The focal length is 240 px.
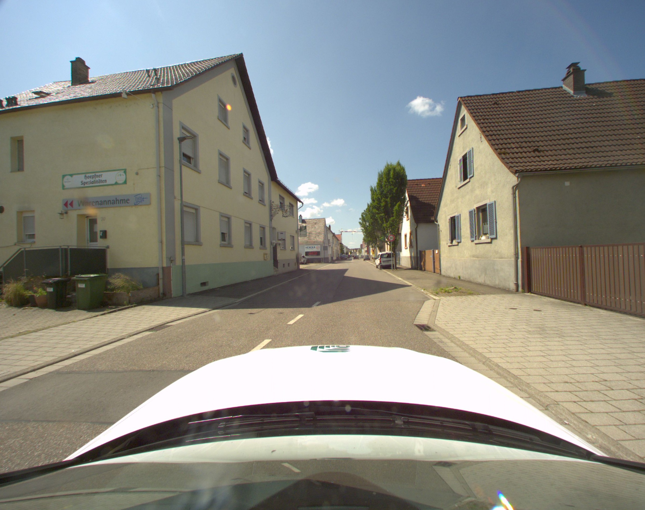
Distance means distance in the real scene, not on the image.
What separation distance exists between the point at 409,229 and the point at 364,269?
6.03m

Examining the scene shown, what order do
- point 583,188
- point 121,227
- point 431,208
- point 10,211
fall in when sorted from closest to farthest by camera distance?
point 583,188, point 121,227, point 10,211, point 431,208

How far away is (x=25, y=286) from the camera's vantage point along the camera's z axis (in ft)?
26.8

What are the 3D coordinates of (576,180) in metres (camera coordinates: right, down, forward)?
(8.47, -2.44, 8.18)

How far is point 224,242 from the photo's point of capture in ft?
44.6

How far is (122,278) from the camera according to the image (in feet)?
31.2

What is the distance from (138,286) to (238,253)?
19.7 feet

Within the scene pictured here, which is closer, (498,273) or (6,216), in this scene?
(498,273)

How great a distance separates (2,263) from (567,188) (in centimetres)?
2240

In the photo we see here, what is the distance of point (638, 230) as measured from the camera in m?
8.01

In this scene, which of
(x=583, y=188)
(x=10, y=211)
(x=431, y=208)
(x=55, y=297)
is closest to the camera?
(x=55, y=297)

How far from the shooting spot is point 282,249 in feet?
74.3

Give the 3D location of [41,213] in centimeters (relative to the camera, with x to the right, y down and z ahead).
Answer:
(-1191, -164, 1008)

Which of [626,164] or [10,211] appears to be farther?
[10,211]

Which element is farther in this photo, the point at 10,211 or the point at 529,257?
the point at 10,211

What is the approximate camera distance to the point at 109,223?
9.53 m

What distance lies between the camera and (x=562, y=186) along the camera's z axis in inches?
324

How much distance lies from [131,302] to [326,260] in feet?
144

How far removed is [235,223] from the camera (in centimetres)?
1439

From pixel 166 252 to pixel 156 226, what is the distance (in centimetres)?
106

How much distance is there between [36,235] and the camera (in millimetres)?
10333

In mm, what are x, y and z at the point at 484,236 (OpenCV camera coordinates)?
(6908, -743, 10602)

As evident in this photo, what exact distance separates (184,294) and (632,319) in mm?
12807
